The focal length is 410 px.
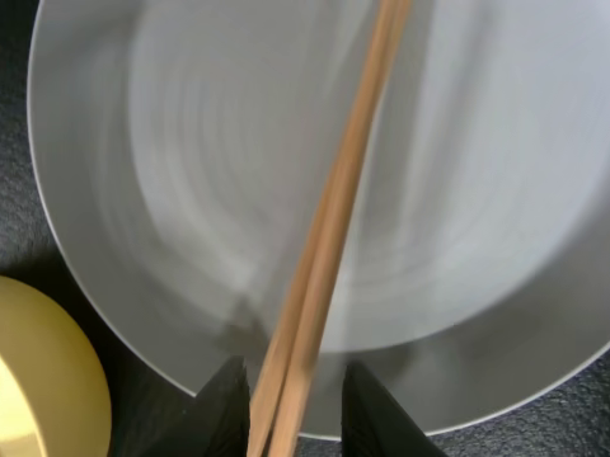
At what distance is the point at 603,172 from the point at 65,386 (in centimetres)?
16.7

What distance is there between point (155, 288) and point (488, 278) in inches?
4.25

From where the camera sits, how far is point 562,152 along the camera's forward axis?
4.77 inches

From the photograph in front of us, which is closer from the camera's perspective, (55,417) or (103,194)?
(55,417)

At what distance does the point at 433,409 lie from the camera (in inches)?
4.63

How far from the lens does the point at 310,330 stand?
10.7 cm

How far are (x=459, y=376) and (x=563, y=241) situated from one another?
0.162 ft

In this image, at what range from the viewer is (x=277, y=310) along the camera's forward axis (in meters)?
0.139

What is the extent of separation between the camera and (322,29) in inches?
5.08

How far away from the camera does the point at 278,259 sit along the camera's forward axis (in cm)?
13.7

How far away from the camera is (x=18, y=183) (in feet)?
0.489

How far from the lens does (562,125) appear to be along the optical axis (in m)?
0.120

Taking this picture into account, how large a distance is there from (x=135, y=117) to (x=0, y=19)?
65 mm

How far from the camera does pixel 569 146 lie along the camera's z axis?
0.120m

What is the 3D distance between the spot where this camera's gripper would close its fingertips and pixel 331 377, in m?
0.042

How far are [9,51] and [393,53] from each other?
137 millimetres

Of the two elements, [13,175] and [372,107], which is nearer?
[372,107]

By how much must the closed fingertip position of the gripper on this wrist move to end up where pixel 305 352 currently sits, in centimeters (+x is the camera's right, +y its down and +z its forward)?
(0.4, -0.3, 1.2)

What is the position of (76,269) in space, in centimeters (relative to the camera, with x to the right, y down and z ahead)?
(-7.2, 1.3, 12.6)

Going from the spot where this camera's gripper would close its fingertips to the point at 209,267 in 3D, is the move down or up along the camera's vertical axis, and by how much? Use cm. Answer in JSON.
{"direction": "up", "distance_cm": 2.1}

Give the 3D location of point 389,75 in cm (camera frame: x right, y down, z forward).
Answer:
(2.6, -4.7, 12.7)

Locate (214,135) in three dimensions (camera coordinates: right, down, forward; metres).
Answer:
(-0.030, -0.031, 0.137)

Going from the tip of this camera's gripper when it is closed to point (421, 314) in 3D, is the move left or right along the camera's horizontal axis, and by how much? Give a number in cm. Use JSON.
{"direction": "right", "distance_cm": 4.1}

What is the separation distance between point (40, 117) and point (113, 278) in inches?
2.20
